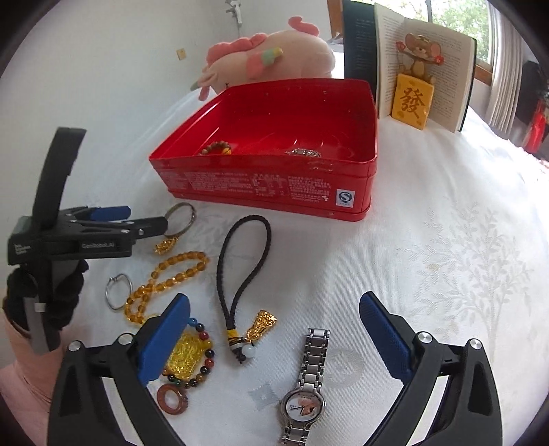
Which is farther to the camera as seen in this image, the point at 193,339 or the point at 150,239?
the point at 150,239

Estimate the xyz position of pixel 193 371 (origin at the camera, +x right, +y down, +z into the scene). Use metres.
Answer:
(-0.065, 0.111, 0.135)

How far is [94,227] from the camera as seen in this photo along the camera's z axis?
116mm

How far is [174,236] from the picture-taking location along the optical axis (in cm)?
22.0

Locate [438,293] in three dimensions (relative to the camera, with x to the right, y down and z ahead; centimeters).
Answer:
(13.6, 5.0, 13.0)

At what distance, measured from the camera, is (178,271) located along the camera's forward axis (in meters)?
0.193

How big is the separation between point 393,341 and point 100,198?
0.519 metres

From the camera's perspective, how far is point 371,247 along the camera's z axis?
0.169 metres

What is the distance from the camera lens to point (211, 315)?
0.163 m

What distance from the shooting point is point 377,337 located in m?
0.081

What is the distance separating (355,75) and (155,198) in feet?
1.251

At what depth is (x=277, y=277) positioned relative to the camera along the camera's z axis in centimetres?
17.2

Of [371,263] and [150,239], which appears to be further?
[150,239]

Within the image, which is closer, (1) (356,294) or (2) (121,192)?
(1) (356,294)

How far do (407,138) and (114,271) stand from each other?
0.454 m

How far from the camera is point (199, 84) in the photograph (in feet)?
1.084

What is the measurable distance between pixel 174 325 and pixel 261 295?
0.292 ft

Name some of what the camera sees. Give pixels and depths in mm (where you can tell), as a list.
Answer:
- black braided cord [240,267]
- white leaf-patterned cloth [463,240]
- steel watch [308,388]: 115 mm
- gold plaque [411,101]: 241 mm
- upright open book [452,71]
- multicoloured bead bracelet [187,356]
